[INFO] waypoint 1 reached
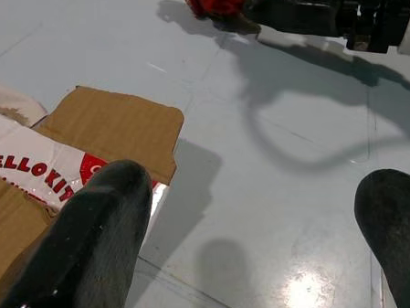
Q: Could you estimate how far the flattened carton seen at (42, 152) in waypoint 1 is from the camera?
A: 6.6 inches
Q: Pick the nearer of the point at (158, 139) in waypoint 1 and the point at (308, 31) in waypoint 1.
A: the point at (158, 139) in waypoint 1
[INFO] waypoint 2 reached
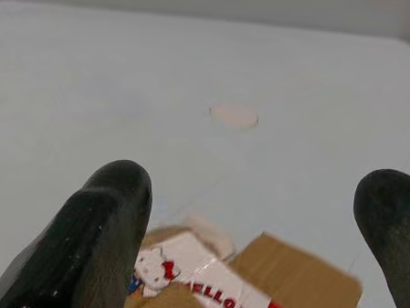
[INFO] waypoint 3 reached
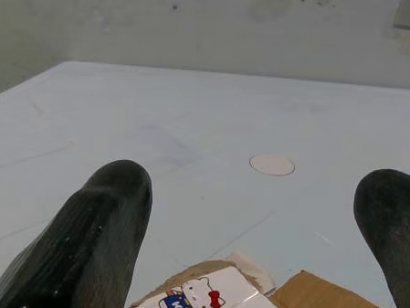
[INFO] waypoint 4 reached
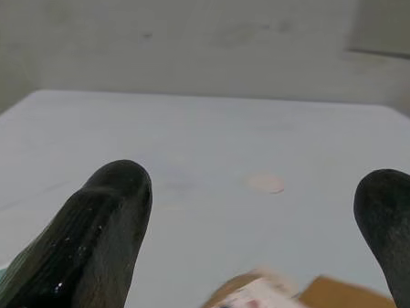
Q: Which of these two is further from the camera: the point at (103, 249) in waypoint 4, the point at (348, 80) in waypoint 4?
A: the point at (348, 80) in waypoint 4
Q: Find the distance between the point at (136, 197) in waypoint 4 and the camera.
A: 3.6 inches
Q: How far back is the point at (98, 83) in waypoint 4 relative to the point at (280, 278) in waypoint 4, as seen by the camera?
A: 22.7 inches
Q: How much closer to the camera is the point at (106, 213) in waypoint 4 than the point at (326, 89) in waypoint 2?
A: 15.7 inches
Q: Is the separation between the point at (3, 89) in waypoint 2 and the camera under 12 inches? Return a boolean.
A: false
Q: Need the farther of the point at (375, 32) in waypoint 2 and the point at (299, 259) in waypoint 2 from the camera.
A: the point at (375, 32) in waypoint 2
